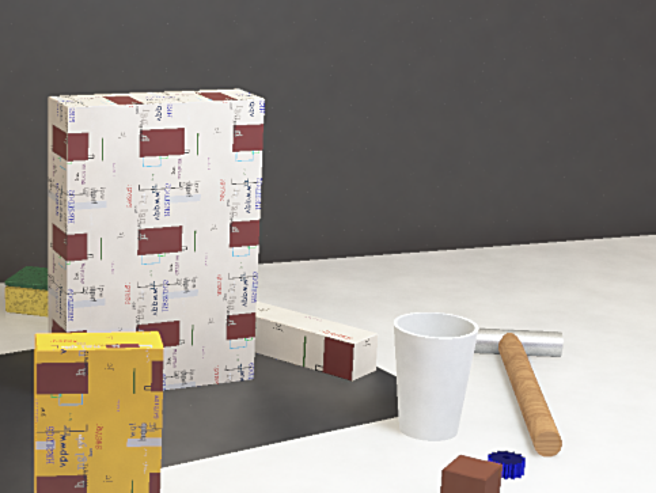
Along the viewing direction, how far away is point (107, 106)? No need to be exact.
~1.4 m
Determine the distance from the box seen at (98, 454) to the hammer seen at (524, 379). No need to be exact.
~0.5 m
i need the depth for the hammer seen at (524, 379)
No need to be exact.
~1.5 m
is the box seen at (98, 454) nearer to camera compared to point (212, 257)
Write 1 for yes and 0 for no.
1
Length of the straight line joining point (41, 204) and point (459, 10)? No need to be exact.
~0.6 m
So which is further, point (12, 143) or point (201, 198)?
Point (12, 143)
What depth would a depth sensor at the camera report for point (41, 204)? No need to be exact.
~1.8 m
